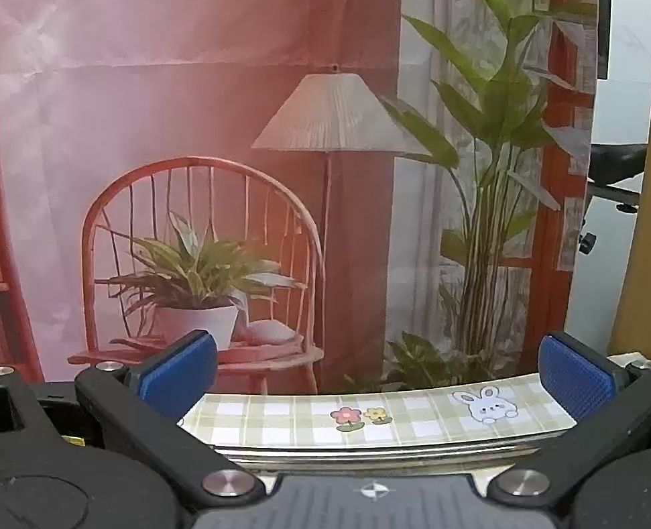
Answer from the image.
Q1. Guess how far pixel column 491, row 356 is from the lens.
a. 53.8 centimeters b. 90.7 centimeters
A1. b

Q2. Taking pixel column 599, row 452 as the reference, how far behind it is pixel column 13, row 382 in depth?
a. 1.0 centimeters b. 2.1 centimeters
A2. b

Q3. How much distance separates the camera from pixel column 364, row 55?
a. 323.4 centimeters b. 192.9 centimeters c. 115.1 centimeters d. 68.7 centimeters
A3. d

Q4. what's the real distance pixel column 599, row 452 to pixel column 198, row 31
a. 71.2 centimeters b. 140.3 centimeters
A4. a

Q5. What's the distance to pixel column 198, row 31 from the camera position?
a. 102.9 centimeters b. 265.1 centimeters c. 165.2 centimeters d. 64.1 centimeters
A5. d

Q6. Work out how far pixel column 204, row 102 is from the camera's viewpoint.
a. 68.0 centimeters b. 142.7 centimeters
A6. a

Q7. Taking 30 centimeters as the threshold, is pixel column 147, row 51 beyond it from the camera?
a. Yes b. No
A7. a

